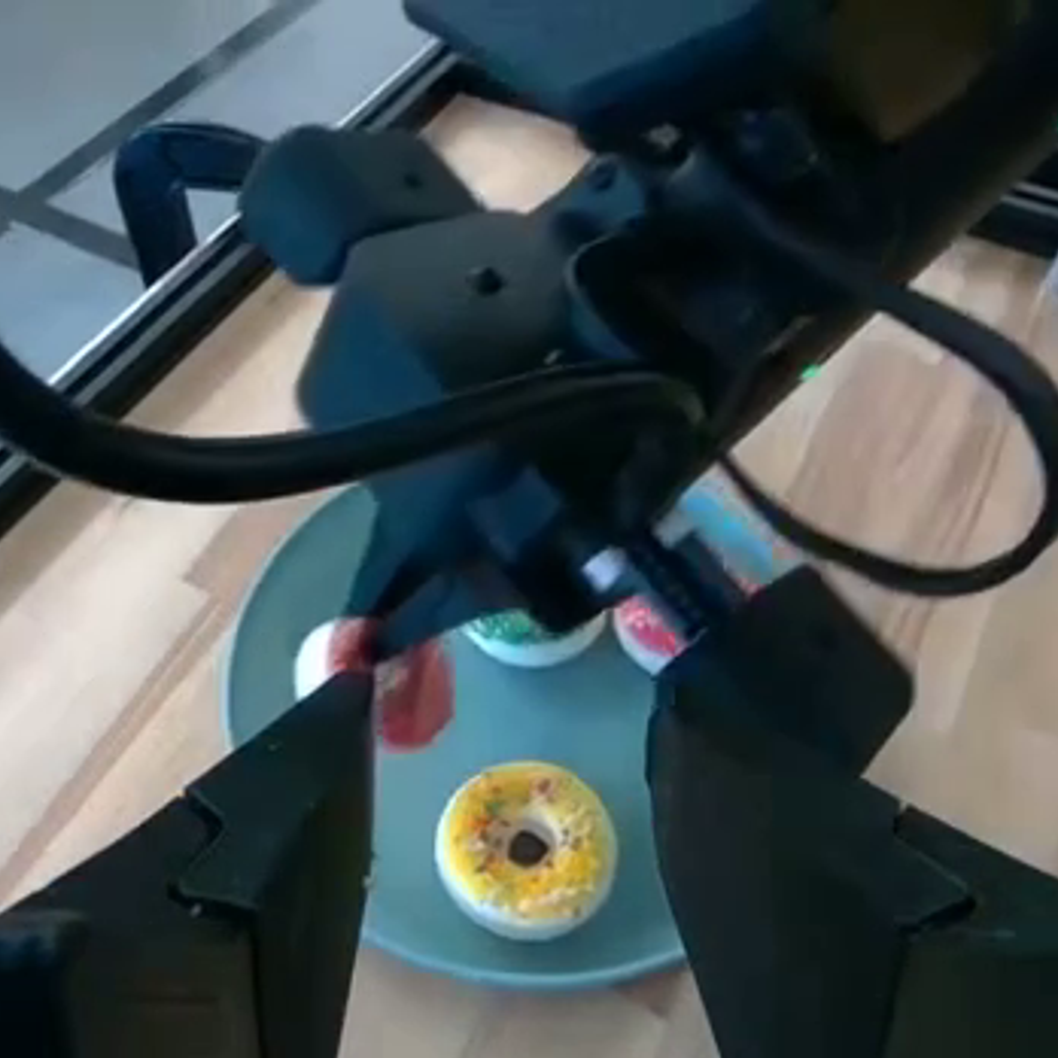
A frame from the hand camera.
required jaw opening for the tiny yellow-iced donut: 4.8 cm
